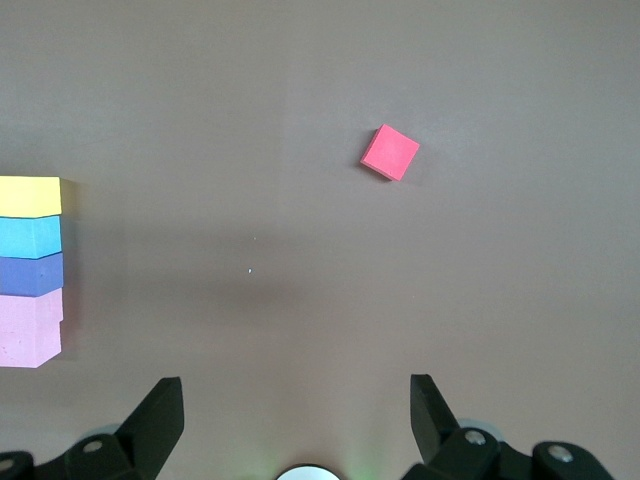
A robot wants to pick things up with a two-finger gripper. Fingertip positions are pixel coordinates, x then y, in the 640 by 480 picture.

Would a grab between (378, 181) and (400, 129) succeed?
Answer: Yes

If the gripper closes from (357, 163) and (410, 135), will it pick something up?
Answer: Yes

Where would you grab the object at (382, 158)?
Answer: [[363, 140], [411, 167]]

